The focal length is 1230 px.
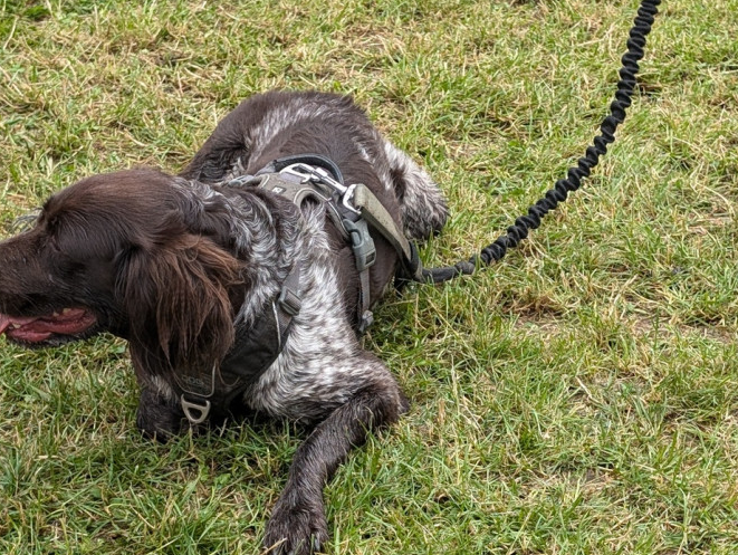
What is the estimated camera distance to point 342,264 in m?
3.84

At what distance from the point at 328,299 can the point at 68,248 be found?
864mm

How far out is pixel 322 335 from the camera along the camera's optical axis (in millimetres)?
3741

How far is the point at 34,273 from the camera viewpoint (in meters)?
3.28

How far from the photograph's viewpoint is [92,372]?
3.91m

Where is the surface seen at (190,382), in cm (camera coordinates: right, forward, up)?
(-50, 345, -29)

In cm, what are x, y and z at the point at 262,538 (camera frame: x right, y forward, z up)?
(-29, 331, -70)

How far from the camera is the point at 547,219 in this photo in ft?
15.2

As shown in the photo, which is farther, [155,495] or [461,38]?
[461,38]

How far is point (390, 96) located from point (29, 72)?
61.3 inches

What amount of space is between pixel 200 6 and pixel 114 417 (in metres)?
2.77

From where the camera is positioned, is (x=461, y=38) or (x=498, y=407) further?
(x=461, y=38)

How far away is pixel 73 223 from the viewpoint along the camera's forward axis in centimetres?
327

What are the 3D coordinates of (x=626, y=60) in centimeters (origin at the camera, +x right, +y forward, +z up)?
(91, 435, 76)

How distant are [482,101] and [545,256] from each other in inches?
45.1

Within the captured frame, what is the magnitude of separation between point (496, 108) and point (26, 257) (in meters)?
2.57

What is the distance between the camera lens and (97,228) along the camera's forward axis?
10.6 ft

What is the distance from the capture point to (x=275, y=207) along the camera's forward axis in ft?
12.2

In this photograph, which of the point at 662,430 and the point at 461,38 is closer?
the point at 662,430

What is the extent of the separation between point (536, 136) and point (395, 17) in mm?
1126

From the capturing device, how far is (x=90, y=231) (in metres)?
3.25
